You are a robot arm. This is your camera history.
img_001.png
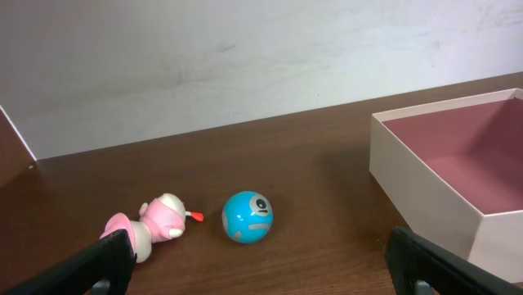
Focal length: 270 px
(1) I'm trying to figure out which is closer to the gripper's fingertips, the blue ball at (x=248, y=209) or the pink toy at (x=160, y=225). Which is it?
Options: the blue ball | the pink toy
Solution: the blue ball
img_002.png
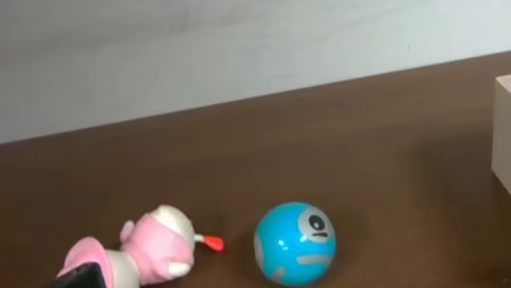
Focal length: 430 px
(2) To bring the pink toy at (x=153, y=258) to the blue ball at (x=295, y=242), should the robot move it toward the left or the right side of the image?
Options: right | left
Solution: right
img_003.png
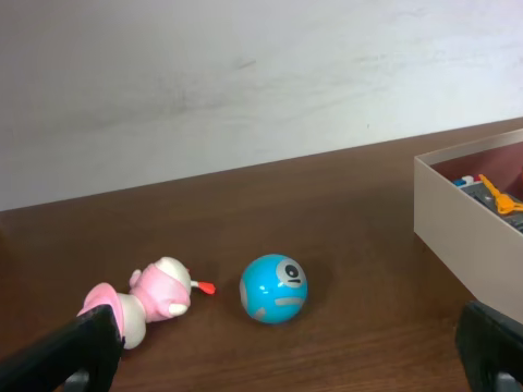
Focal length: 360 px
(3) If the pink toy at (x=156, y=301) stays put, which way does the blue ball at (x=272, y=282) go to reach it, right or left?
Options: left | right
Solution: left
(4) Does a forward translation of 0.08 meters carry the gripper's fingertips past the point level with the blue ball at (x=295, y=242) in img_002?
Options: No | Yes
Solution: No
